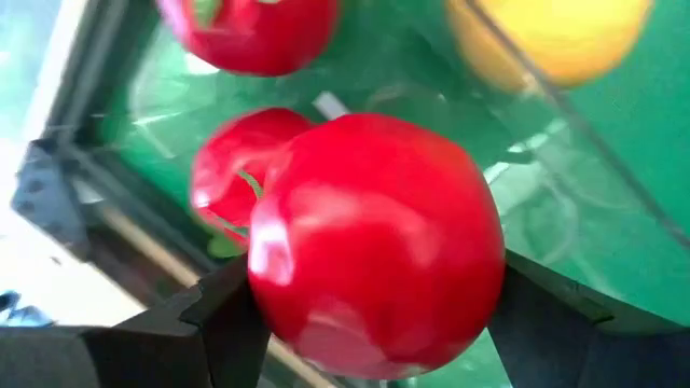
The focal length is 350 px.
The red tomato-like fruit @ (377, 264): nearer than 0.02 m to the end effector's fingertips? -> no
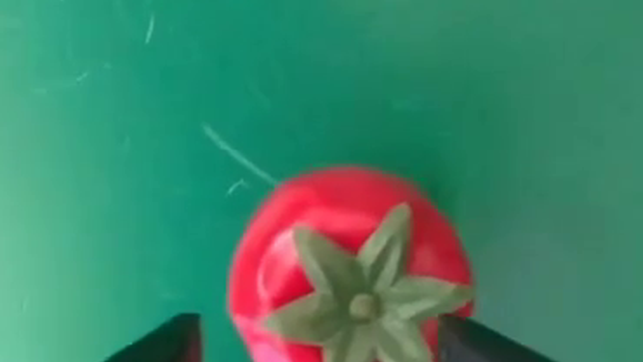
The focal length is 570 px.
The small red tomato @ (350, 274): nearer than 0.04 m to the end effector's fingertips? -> yes
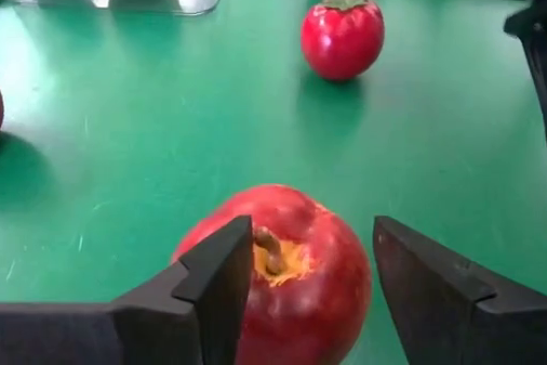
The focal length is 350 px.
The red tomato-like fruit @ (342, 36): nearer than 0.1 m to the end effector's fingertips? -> no
